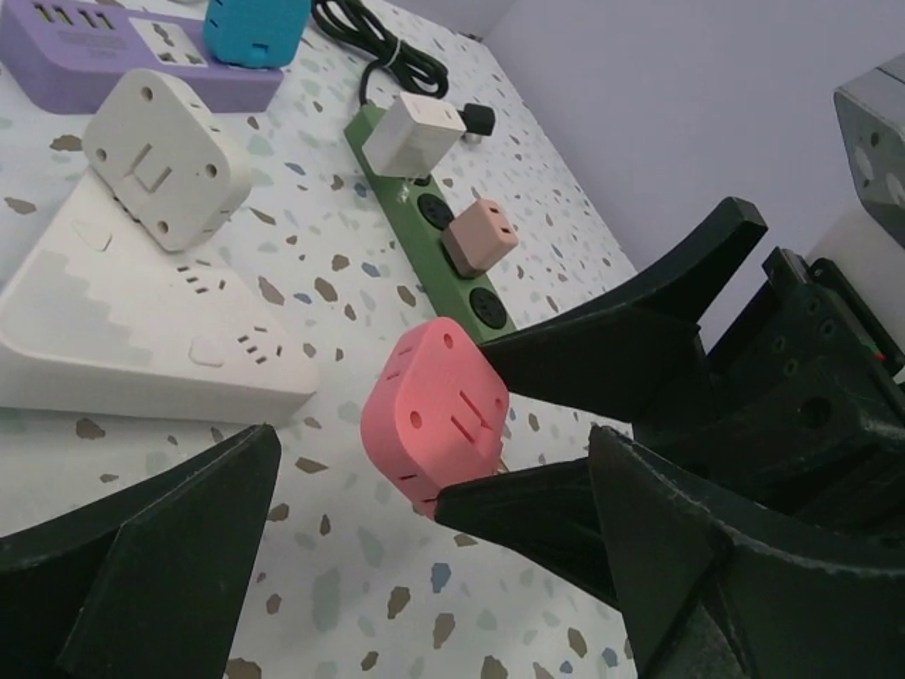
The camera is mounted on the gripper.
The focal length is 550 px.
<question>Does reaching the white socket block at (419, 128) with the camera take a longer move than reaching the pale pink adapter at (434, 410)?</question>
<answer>Yes.</answer>
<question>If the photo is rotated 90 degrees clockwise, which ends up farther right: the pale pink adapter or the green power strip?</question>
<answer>The green power strip.</answer>
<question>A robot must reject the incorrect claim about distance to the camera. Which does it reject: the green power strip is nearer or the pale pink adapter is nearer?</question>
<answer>The green power strip is nearer.</answer>
